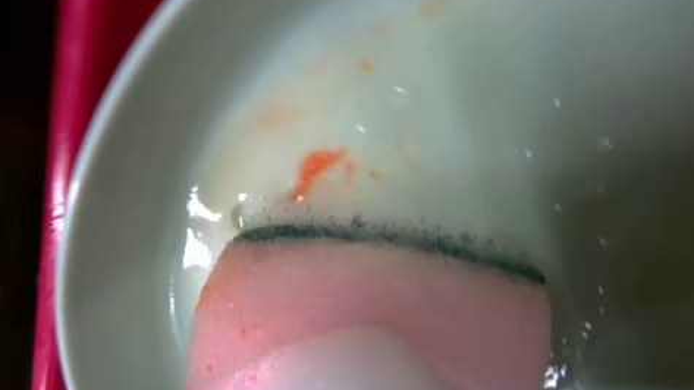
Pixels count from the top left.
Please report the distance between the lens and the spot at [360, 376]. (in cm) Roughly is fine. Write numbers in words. Seven centimetres
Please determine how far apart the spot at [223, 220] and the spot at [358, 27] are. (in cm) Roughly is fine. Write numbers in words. Four centimetres
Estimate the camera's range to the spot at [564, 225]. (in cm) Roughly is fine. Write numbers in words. Eight centimetres
